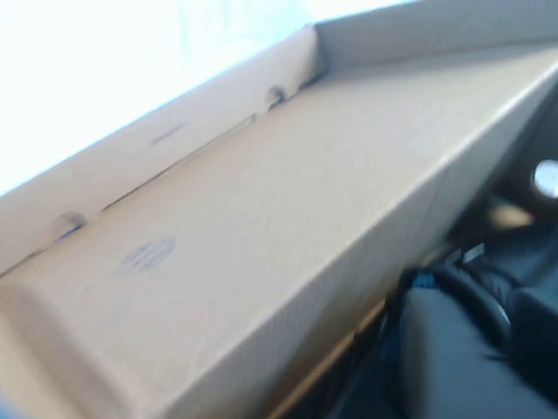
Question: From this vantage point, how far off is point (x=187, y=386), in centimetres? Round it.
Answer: About 18 centimetres.

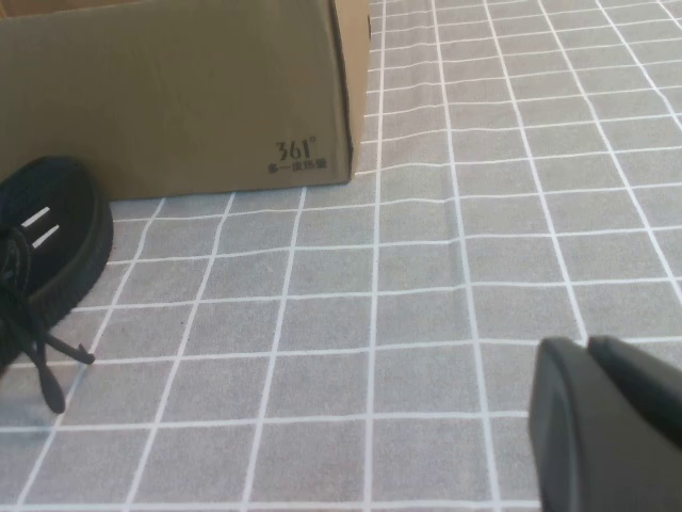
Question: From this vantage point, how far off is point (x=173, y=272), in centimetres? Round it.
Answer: About 37 centimetres.

